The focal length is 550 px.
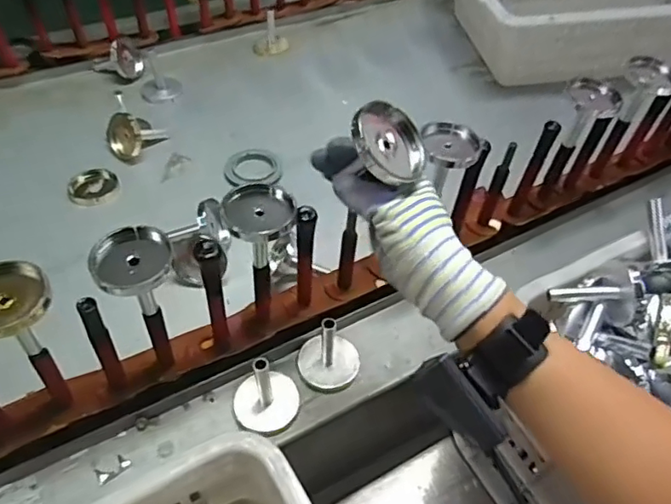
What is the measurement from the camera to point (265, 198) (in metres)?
0.49

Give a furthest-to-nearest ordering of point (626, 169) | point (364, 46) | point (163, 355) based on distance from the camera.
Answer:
1. point (364, 46)
2. point (626, 169)
3. point (163, 355)

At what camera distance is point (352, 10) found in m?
1.11

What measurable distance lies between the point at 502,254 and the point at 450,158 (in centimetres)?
19.8

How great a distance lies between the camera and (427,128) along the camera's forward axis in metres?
0.55

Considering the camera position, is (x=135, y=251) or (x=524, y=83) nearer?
(x=135, y=251)

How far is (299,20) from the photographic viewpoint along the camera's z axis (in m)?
1.07

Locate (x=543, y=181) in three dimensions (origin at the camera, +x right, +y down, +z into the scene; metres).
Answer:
(0.266, -0.090, 0.706)

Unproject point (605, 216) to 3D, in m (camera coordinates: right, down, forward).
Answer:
(0.377, -0.049, 0.773)

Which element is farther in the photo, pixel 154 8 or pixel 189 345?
pixel 154 8

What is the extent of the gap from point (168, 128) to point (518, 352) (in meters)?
0.65

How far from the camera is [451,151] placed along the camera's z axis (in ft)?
1.80

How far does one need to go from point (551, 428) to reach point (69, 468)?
422 mm

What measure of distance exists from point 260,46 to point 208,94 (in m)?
0.17

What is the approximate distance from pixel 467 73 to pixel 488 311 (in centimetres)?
70.1

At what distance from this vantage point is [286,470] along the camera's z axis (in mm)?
407

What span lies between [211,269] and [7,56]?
64.9 cm

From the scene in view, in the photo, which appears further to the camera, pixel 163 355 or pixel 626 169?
pixel 626 169

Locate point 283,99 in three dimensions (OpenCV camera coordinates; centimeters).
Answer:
(-8.8, -25.5, 92.4)

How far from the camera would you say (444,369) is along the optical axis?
0.38 m

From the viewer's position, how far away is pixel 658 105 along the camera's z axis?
2.261 feet

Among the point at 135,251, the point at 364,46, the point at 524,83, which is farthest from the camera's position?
the point at 364,46

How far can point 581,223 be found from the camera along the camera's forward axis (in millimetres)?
786
